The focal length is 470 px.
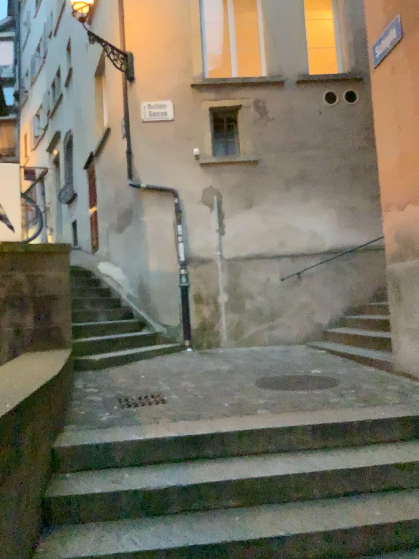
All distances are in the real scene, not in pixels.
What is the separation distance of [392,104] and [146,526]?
369cm

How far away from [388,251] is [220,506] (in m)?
2.85

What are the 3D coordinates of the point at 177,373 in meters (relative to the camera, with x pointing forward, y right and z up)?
(4.77, -0.32, -1.02)

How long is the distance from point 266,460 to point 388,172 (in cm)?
278

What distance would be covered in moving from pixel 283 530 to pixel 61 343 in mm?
3303

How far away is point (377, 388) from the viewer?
3.54 m

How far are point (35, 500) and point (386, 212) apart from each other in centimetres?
357

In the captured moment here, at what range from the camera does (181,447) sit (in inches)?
107

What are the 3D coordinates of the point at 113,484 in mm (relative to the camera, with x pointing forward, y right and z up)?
(2400, -488, -1084)

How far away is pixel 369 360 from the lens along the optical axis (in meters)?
4.70

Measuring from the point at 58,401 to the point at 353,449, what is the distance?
5.67 feet

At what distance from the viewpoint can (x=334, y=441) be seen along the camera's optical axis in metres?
2.76

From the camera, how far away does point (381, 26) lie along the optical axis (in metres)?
4.11

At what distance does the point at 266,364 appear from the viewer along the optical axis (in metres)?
4.95

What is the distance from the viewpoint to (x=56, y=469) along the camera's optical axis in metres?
2.50

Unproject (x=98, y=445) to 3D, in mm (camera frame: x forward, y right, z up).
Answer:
(2701, -637, -993)

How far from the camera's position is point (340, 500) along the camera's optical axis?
93.7 inches

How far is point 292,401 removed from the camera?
129 inches
